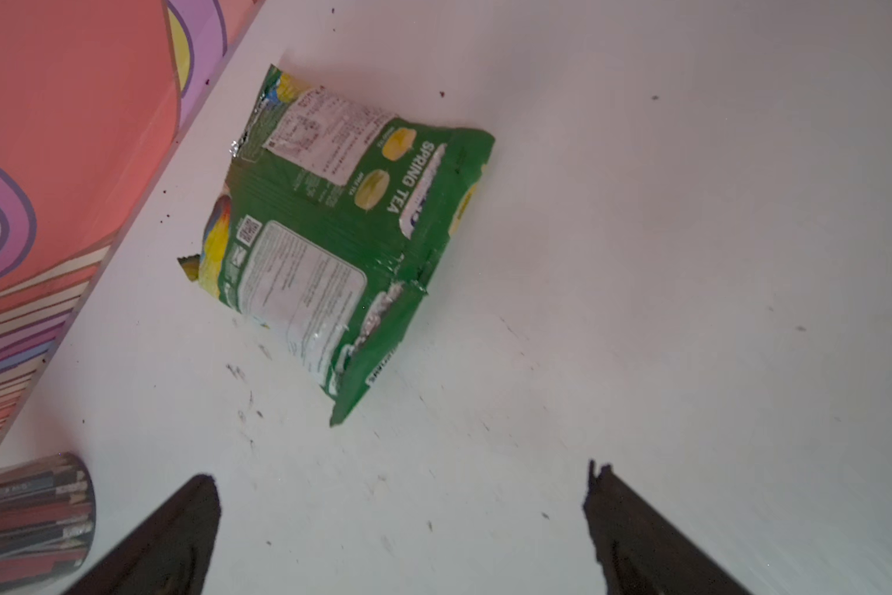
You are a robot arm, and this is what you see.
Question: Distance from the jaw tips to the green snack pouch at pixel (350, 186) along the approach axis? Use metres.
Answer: about 0.111 m

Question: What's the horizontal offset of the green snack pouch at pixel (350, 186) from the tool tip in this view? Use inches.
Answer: left 0.7 in

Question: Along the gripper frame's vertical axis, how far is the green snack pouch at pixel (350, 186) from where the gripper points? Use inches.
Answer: up 1.6 in

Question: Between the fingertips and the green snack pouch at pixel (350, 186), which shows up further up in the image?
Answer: the green snack pouch at pixel (350, 186)

